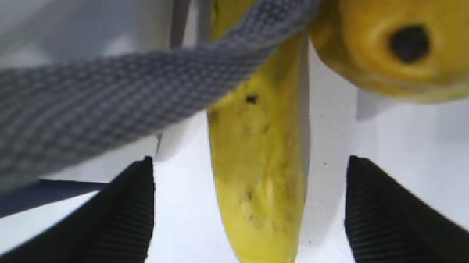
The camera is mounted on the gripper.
Measured against the pear at (413,24) and the banana at (261,180), the gripper tips sit closer to the banana.
